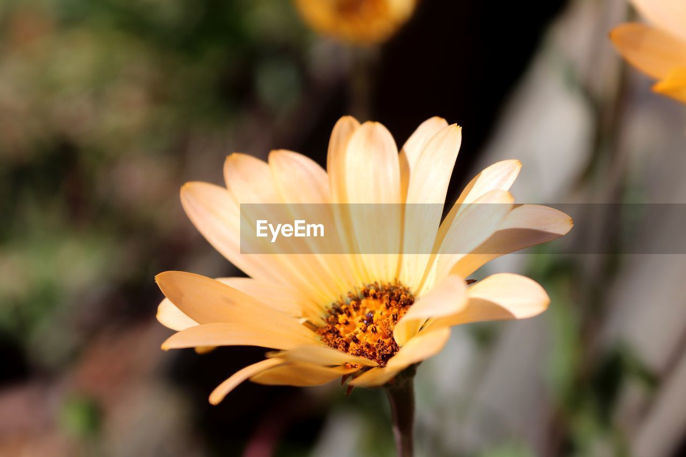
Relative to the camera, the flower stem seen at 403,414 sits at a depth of 12.2cm.
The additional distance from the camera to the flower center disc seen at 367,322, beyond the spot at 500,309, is 3.3cm.
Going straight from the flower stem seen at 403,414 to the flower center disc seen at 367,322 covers 2.1cm.
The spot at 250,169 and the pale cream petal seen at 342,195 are 1.4cm apart.
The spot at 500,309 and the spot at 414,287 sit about 3.3cm from each other.
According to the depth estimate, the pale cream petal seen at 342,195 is 13.5cm from the camera.
